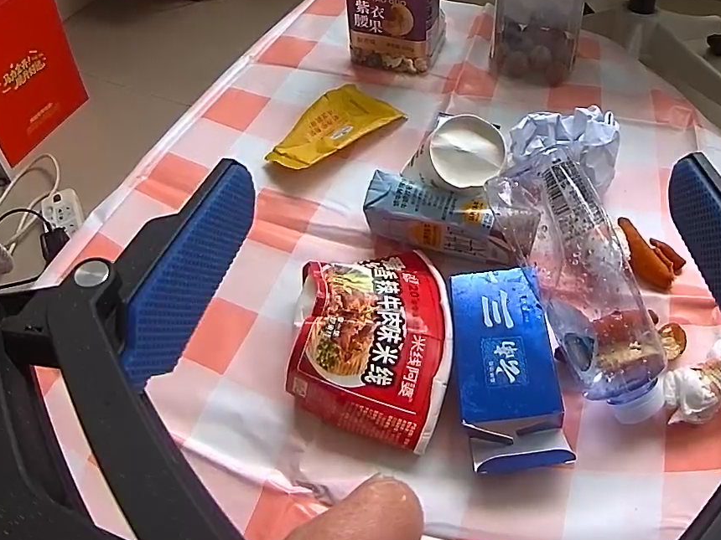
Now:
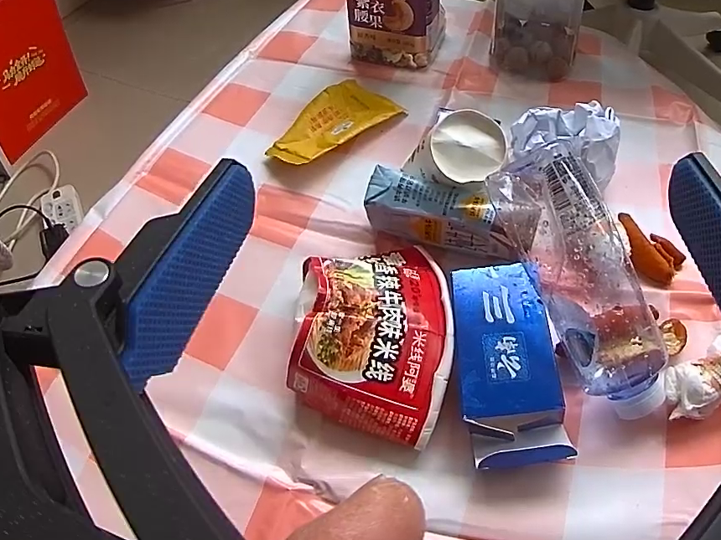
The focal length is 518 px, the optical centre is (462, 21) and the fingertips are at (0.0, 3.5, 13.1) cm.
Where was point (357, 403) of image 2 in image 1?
[356, 408]
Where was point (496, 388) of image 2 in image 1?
[495, 393]
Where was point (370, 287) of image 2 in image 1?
[369, 291]
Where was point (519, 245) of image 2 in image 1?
[518, 250]
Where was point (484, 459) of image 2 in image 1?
[483, 463]
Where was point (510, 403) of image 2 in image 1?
[509, 408]
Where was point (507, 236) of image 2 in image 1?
[506, 241]
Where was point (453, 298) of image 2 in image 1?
[452, 303]
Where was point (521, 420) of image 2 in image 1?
[519, 425]
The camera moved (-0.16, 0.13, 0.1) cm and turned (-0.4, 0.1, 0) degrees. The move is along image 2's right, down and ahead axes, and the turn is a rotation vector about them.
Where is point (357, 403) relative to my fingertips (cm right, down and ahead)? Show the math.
In image 1: (356, 408)
Lens distortion: too large to triangulate
Estimated depth ≈ 21.8 cm
Right of the camera ≈ -5.6 cm
Down from the camera ≈ 20.6 cm
From the fingertips = (right, down, depth) - fingertips = (-5.6, 20.6, 21.8) - (0.0, 3.5, 13.1) = (-5.6, 17.1, 8.7) cm
Is that point where the fingertips would close? no
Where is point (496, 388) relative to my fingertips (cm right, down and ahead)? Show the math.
In image 1: (495, 393)
Lens distortion: too large to triangulate
Estimated depth ≈ 22.8 cm
Right of the camera ≈ 1.9 cm
Down from the camera ≈ 20.0 cm
From the fingertips = (right, down, depth) - fingertips = (1.9, 20.0, 22.8) - (0.0, 3.5, 13.1) = (1.9, 16.5, 9.7) cm
Is that point where the fingertips would close? no
